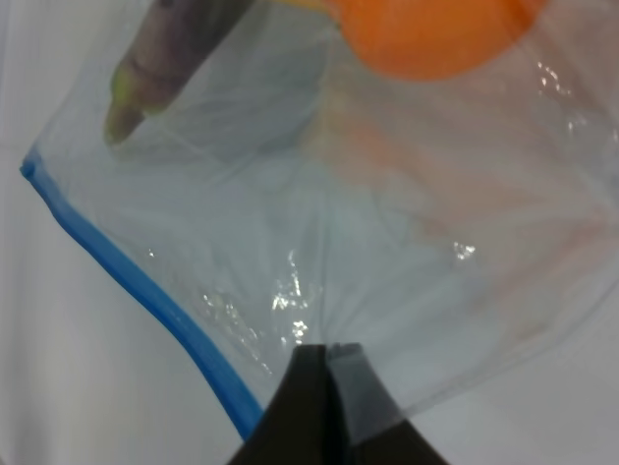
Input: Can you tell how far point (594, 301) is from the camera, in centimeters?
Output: about 17.0 cm
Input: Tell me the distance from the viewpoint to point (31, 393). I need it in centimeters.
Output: about 54.3 cm
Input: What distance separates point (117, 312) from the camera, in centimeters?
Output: about 42.0 cm
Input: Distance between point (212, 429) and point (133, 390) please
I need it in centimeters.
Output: about 8.9 cm
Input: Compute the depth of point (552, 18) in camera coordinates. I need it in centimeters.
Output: about 18.1 cm
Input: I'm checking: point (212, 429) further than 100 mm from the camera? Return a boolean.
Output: true
